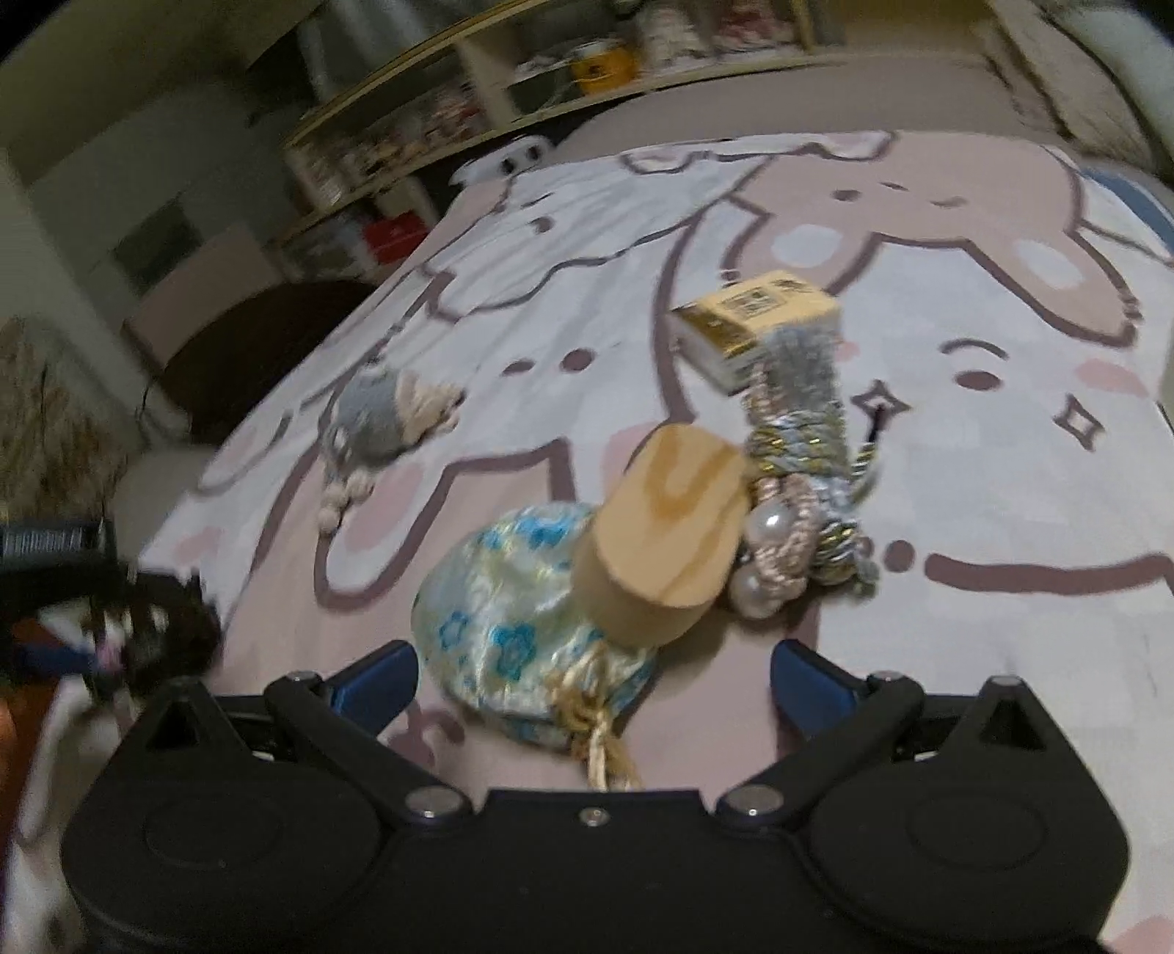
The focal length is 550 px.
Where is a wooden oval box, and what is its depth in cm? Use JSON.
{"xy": [666, 532], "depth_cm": 16.4}
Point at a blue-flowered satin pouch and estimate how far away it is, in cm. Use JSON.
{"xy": [515, 630], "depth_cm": 17.0}
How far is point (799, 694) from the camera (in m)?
0.113
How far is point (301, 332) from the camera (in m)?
0.975
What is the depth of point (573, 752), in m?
0.154
